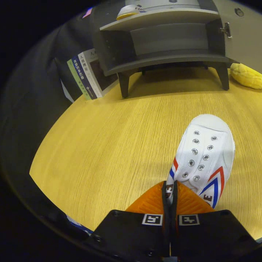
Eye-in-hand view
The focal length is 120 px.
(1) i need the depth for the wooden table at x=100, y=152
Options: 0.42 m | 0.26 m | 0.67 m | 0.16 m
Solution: 0.26 m
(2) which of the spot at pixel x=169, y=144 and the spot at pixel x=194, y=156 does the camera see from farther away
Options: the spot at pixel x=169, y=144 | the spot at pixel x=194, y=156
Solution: the spot at pixel x=169, y=144
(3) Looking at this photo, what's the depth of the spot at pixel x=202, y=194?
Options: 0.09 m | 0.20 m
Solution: 0.09 m
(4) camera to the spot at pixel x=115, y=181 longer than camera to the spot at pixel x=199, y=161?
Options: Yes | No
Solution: Yes
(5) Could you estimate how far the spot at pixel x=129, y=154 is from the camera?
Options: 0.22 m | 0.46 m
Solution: 0.22 m
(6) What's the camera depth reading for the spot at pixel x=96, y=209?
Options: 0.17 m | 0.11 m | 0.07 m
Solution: 0.17 m
